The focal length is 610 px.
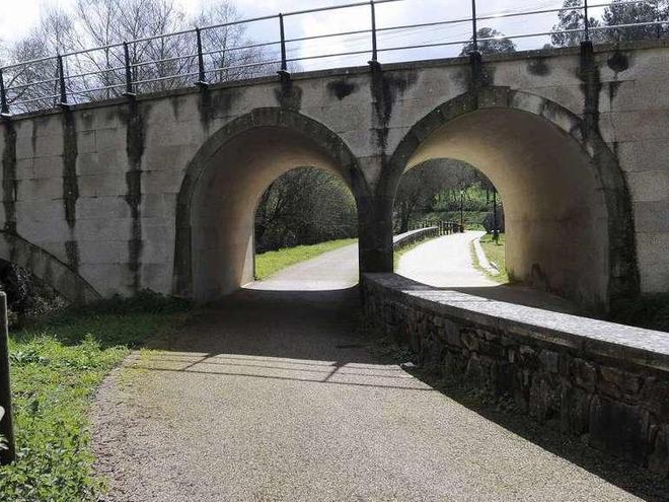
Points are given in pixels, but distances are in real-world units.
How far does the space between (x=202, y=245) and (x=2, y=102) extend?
5.27m

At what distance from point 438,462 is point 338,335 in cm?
544

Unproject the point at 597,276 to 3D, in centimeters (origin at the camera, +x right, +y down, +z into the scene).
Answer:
(450, 43, 1048)

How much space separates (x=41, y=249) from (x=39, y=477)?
33.8ft

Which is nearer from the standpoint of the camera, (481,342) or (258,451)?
(258,451)

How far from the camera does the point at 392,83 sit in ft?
35.5

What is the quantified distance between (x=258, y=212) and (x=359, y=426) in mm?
25786

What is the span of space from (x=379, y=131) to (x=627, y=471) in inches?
317

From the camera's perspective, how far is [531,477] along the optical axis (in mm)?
3769

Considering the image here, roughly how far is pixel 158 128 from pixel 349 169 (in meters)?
3.88

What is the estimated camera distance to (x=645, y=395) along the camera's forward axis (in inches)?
143

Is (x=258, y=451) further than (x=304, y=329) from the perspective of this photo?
No

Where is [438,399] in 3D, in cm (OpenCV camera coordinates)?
(95, 135, 557)

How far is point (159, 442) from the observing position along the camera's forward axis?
4475 millimetres

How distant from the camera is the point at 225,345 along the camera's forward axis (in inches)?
341

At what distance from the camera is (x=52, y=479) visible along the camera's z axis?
3.47m

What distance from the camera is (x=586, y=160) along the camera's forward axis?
10198 mm

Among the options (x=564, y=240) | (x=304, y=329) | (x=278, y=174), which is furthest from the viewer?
(x=278, y=174)

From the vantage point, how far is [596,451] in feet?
13.2

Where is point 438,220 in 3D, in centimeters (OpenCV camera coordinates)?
(1000, -293, 5889)

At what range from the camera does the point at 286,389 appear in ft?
19.9

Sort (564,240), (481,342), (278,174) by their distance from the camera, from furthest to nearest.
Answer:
(278,174)
(564,240)
(481,342)

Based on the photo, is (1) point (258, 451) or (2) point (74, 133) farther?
(2) point (74, 133)
